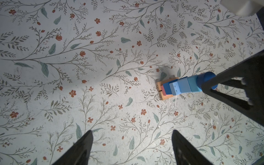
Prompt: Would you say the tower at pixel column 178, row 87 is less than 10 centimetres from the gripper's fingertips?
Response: no

